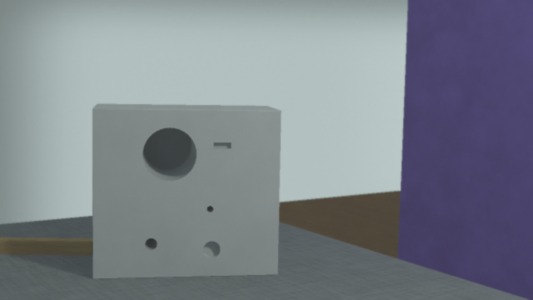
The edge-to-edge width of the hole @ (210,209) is 0.6 cm.
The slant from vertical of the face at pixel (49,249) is 0 deg.
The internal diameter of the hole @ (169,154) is 4.4 cm.
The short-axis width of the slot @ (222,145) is 0.5 cm.
